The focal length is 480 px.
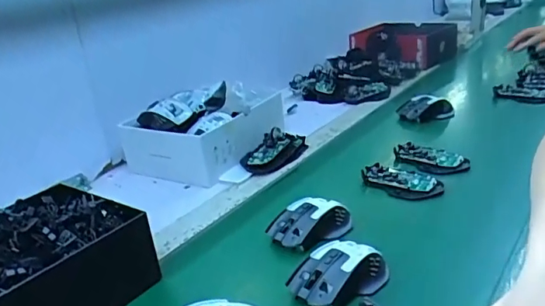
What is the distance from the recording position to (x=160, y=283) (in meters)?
0.546

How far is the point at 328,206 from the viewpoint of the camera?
1.953 feet

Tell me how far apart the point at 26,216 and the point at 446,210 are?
0.512m

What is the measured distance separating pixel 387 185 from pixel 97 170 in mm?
497

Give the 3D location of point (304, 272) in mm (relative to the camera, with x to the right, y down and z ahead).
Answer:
(33, 122, 493)

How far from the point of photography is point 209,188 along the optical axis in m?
0.755

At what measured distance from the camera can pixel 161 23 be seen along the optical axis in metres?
1.583

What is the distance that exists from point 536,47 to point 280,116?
1.967 feet

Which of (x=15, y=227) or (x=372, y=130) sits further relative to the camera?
(x=372, y=130)

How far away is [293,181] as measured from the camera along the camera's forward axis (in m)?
0.766

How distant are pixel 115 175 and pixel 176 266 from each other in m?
0.339

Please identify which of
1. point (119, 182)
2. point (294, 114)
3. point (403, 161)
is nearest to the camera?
point (403, 161)

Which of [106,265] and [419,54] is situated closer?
[106,265]

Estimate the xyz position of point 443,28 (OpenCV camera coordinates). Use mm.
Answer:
(435, -317, 1226)

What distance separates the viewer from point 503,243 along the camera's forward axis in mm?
640

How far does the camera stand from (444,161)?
0.727 meters

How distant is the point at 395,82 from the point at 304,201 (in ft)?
2.097

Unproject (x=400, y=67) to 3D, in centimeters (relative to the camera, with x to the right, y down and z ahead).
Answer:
(31.6, -21.2, 119.5)

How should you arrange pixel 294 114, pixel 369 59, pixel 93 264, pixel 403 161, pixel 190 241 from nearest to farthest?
pixel 93 264 → pixel 190 241 → pixel 403 161 → pixel 294 114 → pixel 369 59

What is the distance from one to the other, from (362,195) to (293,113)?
1.267 feet

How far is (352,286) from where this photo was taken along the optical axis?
48.0 centimetres

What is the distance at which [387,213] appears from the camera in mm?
665

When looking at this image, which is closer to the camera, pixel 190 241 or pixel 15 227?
pixel 15 227
